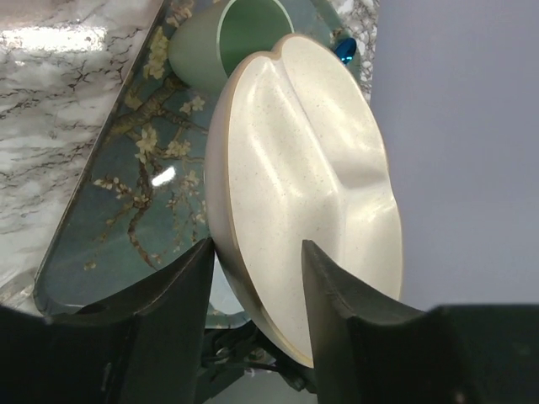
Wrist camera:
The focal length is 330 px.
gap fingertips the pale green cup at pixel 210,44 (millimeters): 159
